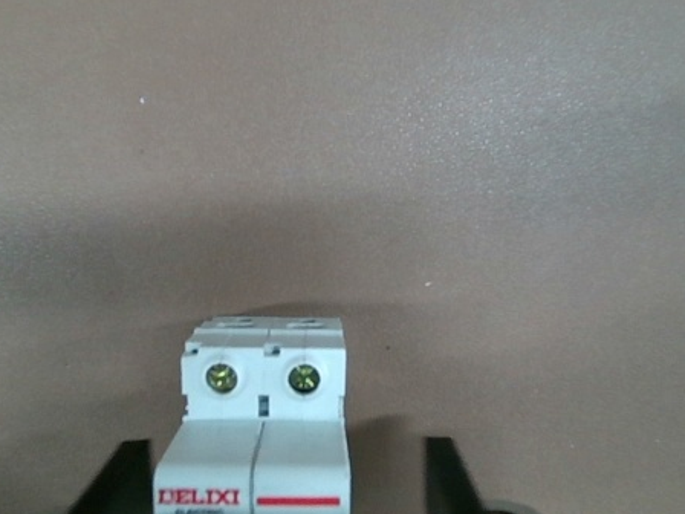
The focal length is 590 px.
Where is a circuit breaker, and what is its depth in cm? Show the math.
Location: (253, 471)
Edges: (159, 462), (349, 462)
Size in the image = 349 - 159 = 190 px
Actual size ≈ 3.6 cm
Depth = focal length * actual size / size in the image = 590 * 3.6 / 190 = 11.2 cm
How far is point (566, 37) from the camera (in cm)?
16.3
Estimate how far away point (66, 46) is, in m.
0.162
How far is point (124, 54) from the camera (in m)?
0.163
